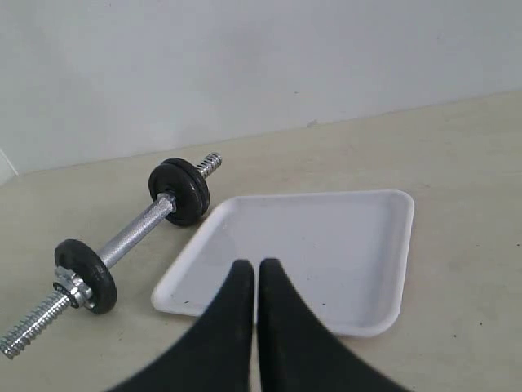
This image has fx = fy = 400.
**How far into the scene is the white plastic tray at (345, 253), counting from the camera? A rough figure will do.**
0.41 m

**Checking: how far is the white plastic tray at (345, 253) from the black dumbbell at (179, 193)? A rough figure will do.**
0.23 m

